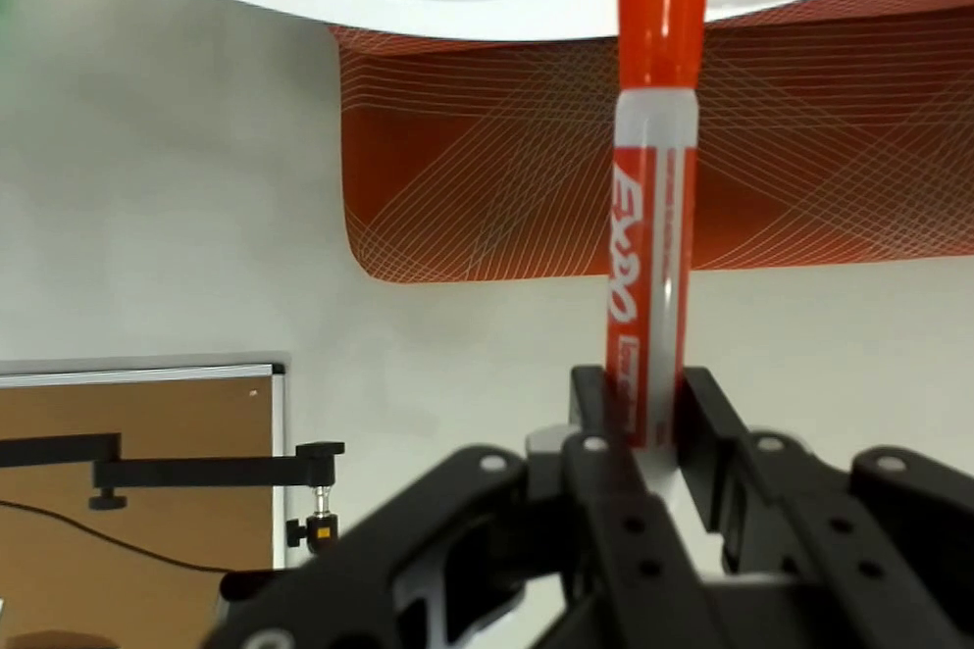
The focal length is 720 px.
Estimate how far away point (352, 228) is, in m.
1.13
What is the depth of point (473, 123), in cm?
109.2
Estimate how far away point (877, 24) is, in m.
1.03
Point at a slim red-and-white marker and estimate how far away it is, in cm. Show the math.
Location: (656, 286)
Endpoints: (611, 212), (691, 215)
Size in pixels = √((691 − 611)² + (215 − 212)²) = 80 px
True size ≈ 1.7 cm
Distance = focal length × true size ÷ size in pixels = 720 × 1.7 ÷ 80 = 15.3 cm
